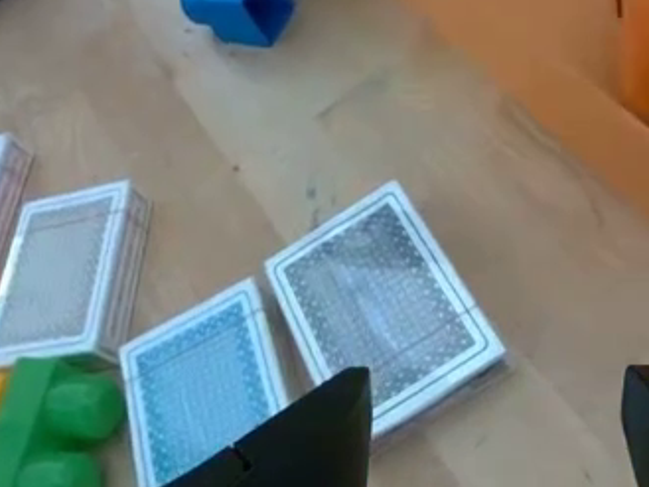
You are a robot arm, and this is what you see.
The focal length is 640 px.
Measure the straight-line distance from the blue-backed square picture cards at pixel 206,381 to pixel 89,123. (Unit: inches) -> About 8.4 inches, straight-line.
At what distance from the camera does pixel 569,428 appear, in inches? -> It's 8.0 inches away.
Give the depth of the blue-backed square picture cards at pixel 206,381 relative to the camera. (Unit: inches) -> 10.1 inches from the camera.
Could you estimate how far pixel 277,363 is from the camera, in inches? -> Somewhere near 9.7 inches.
From this vantage point, how far off is pixel 523,107, in inches? -> About 10.9 inches.
